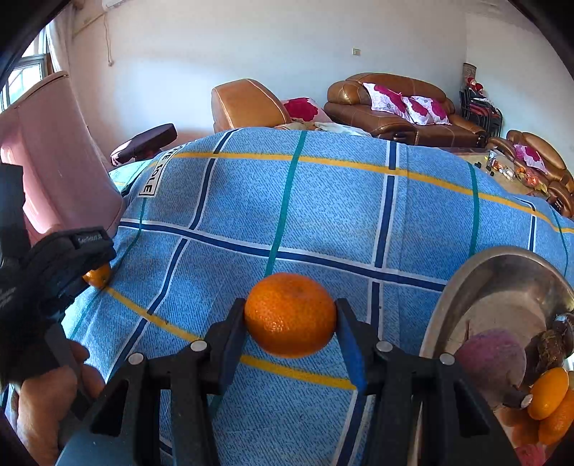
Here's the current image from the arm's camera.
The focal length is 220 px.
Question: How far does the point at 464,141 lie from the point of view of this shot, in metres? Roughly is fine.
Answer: approx. 1.78 m

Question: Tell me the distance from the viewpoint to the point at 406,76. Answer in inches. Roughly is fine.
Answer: approx. 75 in

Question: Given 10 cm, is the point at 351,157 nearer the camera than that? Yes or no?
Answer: no

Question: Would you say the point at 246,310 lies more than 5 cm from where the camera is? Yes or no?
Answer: yes

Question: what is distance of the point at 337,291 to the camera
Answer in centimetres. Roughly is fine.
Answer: approx. 14 cm

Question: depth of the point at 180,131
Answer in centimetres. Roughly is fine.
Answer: approx. 178 cm

